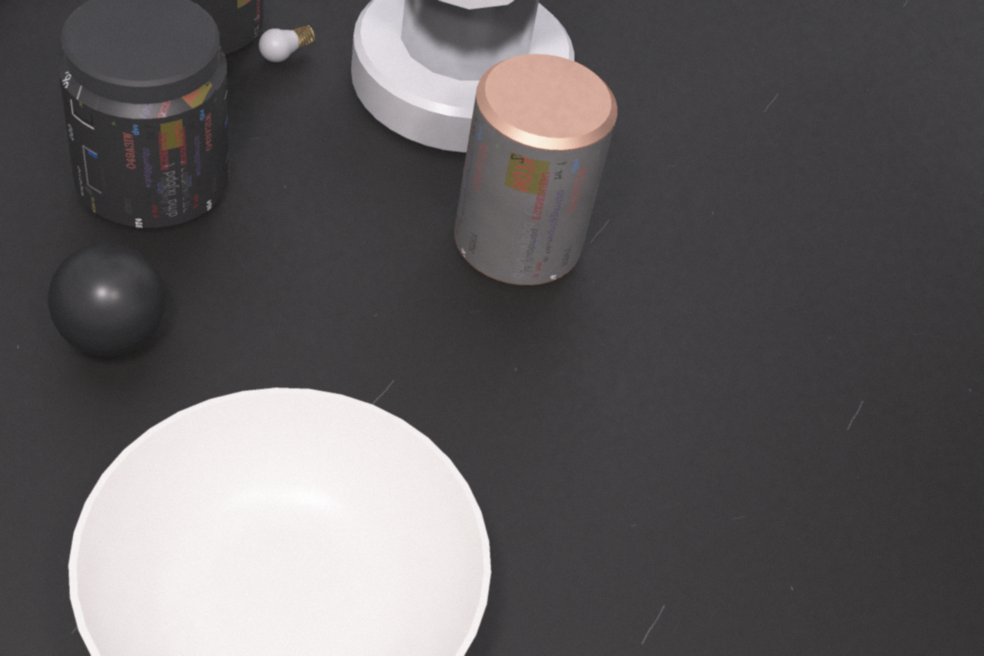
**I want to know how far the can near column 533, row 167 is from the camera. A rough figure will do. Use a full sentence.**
From the look of it, the can near column 533, row 167 is 696 mm from the camera.

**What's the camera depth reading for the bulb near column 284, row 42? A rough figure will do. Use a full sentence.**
The z-distance from the camera to the bulb near column 284, row 42 is 850 mm.

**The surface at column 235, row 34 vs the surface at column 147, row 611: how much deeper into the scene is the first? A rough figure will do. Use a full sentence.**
The range offset of the surface at column 235, row 34 beyond the surface at column 147, row 611 is 249 mm.

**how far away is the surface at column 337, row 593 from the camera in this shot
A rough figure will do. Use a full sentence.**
From the lens, the surface at column 337, row 593 is about 625 mm away.

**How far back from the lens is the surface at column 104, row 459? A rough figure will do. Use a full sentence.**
From the look of it, the surface at column 104, row 459 is 659 mm from the camera.

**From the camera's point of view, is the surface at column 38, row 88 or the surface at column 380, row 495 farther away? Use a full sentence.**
Given the surface at column 380, row 495 and the surface at column 38, row 88, the farther one from the lens is the surface at column 38, row 88.

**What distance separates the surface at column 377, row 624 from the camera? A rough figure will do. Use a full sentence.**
Looking through the camera, the surface at column 377, row 624 is about 617 mm away.

